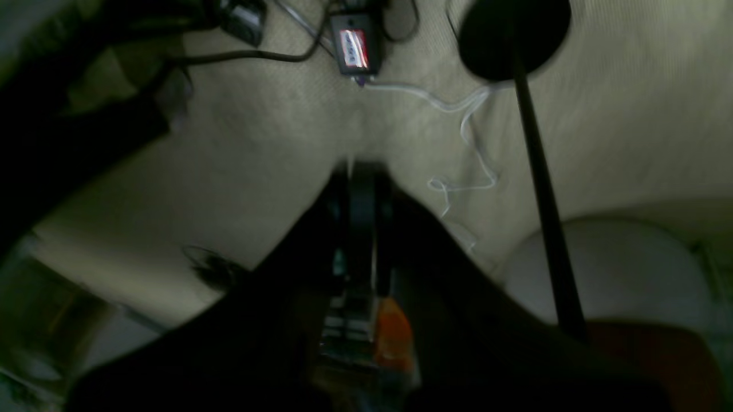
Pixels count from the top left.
Along the viewing direction, how far away is pixel <375, 161>? -> 102.4 centimeters
Estimate the camera's range to the small black box at pixel <346, 23>. (Use "NOT_FOUND" if it's out of view.) -> 64.0 centimeters
If I'm looking through this camera, how far away is the red-and-white label? (Use "NOT_FOUND" if it's out of view.) -> 67.5 centimeters
I'd like the distance from the camera to pixel <464, 130>. -> 86.4 centimeters
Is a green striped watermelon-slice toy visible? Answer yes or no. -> no
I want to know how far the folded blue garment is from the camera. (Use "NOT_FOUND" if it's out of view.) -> NOT_FOUND
